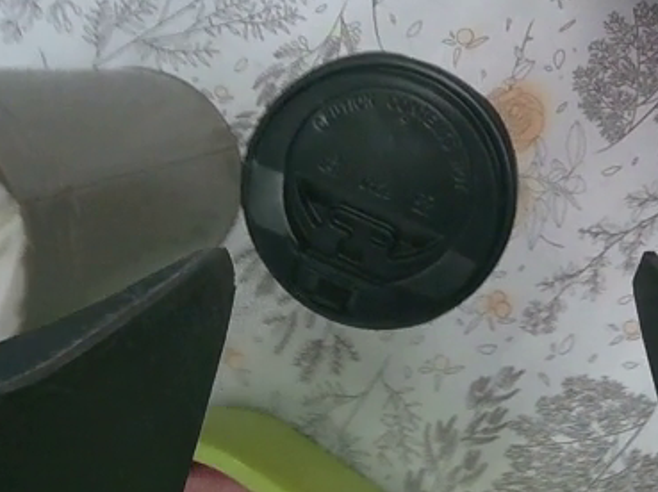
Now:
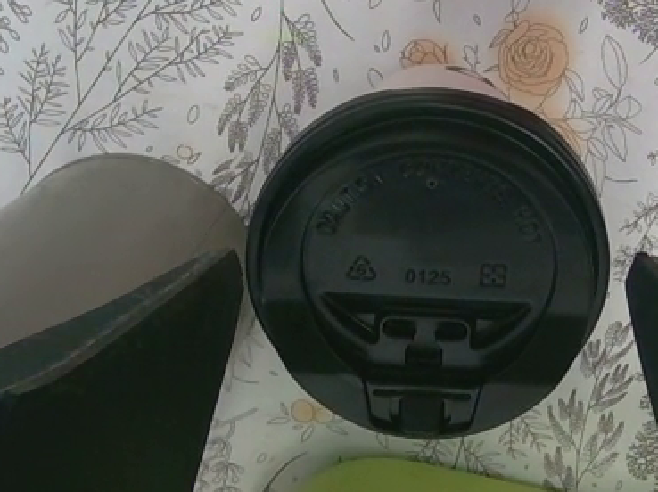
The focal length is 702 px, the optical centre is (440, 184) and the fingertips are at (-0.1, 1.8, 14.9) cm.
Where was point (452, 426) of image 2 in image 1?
[351, 312]
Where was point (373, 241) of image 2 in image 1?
[348, 147]
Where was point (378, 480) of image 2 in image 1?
[262, 427]
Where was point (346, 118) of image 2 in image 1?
[365, 60]
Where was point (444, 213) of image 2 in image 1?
[405, 146]
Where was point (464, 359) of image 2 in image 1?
[378, 264]
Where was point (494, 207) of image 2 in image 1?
[441, 153]
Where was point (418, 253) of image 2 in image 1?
[375, 168]
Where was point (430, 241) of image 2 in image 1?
[387, 162]
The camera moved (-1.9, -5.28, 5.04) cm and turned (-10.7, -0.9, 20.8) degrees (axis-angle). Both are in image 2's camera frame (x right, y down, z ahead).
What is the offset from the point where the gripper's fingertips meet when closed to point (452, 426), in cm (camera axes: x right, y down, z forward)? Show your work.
Same point in image 1: (351, 312)
Lens distortion: small
Corrected for the turn = (351, 312) rotated by (10.7, 0.9, -20.8) degrees = (390, 203)
Disparity in y = 203 − 426 = -223 px
Pixels from centre = 203 − 184 = 19 px
Depth = (focal length × move down − pixels from centre × move ahead) / disparity = (702 × (-5.28) − 19 × 5.04) / (-223) = (-3706.56 − 95.76) / (-223) = -3802.32 / (-223) = 17.1 cm
Right of the camera = (x − centre x) × depth / focal length = (452 − 440) × 17.1 / 702 = 0.3 cm
Down from the camera = (y − centre y) × depth / focal length = (426 − 184) × 17.1 / 702 = 5.9 cm
From the fingertips = (right, down, depth) − fingertips = (0.3, 5.9, 17.1) − (-0.1, 1.8, 14.9) = (0.4, 4.1, 2.2) cm
Is that point where the fingertips would close? no
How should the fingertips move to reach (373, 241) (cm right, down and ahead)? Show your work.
Same point in image 1: (348, 147)
Lens distortion: small
Corrected for the turn = (348, 147) rotated by (10.7, 0.9, -20.8) degrees = (326, 50)
Disparity in y = 50 − 241 = -191 px
Pixels from centre = 50 − 184 = -134 px
Depth = (focal length × move down − pixels from centre × move ahead) / disparity = (702 × (-5.28) − (-134) × 5.04) / (-191) = (-3706.56 − (-675.36)) / (-191) = -3031.2 / (-191) = 15.9 cm
Right of the camera = (x − centre x) × depth / focal length = (373 − 440) × 15.9 / 702 = -1.5 cm
Down from the camera = (y − centre y) × depth / focal length = (241 − 184) × 15.9 / 702 = 1.3 cm
From the fingertips = (right, down, depth) − fingertips = (-1.5, 1.3, 15.9) − (-0.1, 1.8, 14.9) = (-1.4, -0.5, 1.0) cm
Is that point where the fingertips would close? maybe
